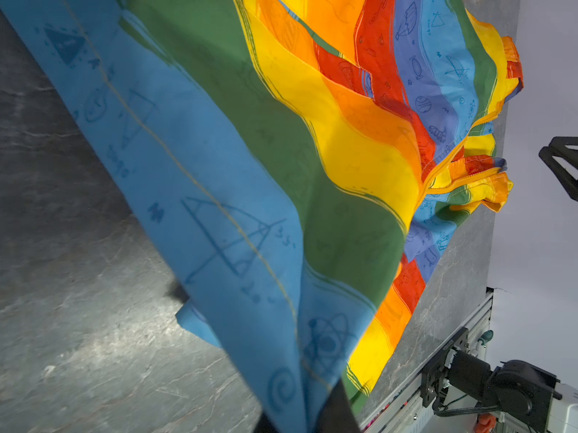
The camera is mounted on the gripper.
Work out how far the spot at (551, 106) is from the camera's viewpoint. Answer in centimeters. Roughly 51.3 cm.
How much distance separates the camera from the spot at (248, 30) (centimeters)? Roughly 12.8 cm.
Tell me the distance from the viewpoint to the spot at (268, 51). Answer in centimeters. Roughly 13.6 cm.
Measure how far the spot at (248, 30) and the spot at (76, 293) are from each other. Answer in centimeters. Roughly 15.3 cm.
Is it the spot at (568, 160) or the spot at (157, 279) that's closer to the camera? The spot at (157, 279).
Distance of the spot at (76, 293) from the lens (centimeters)? Roughly 12.6 cm.
So how far is the spot at (268, 51) from the spot at (157, 279) (centimeters)? Roughly 13.8 cm.
